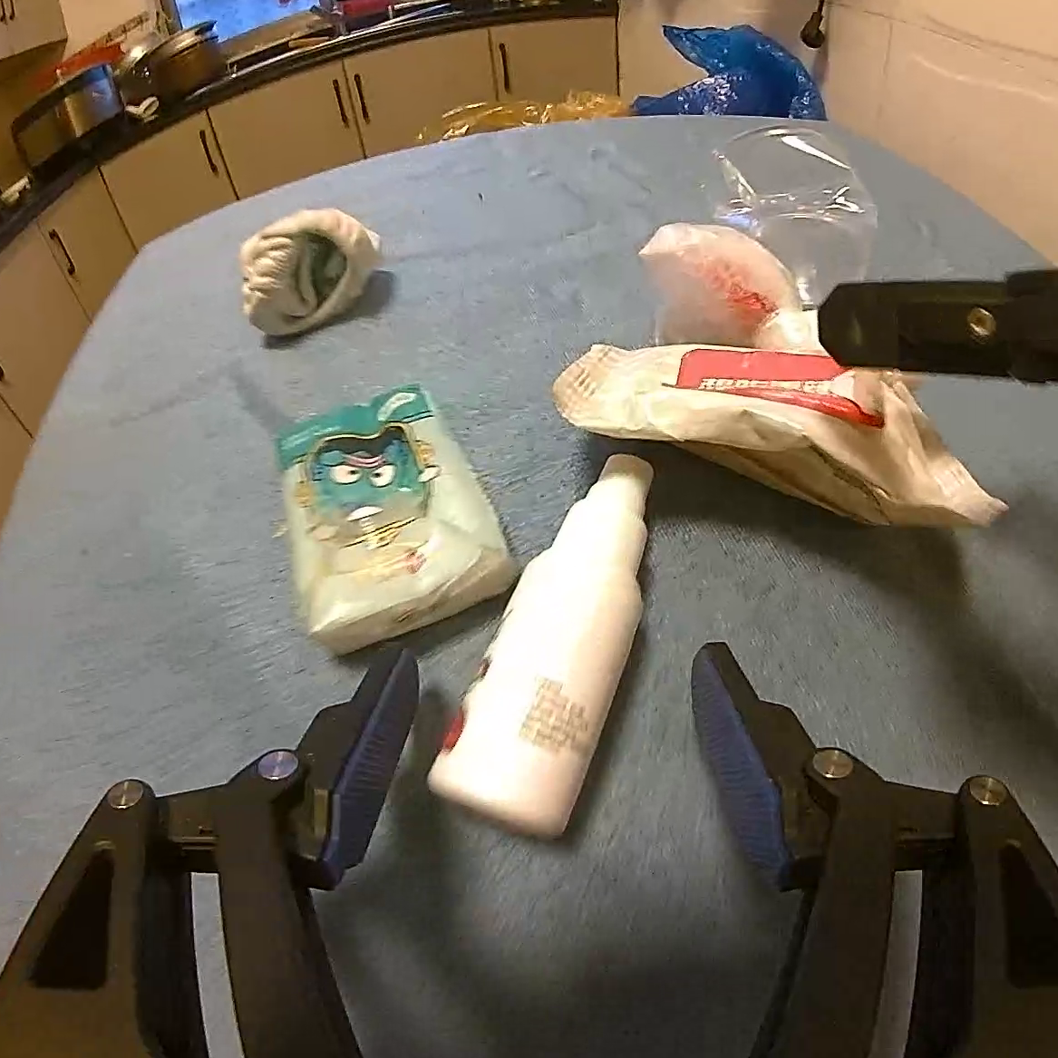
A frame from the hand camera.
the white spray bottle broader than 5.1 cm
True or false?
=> false
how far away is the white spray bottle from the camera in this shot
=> I'd estimate 9.8 cm.
